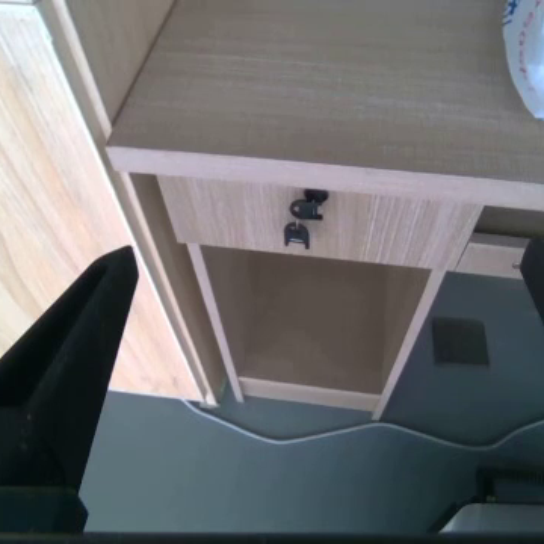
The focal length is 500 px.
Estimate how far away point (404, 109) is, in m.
0.43
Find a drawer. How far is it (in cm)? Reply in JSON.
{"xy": [377, 228], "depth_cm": 47.6}
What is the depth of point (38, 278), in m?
0.64
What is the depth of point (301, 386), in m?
0.91
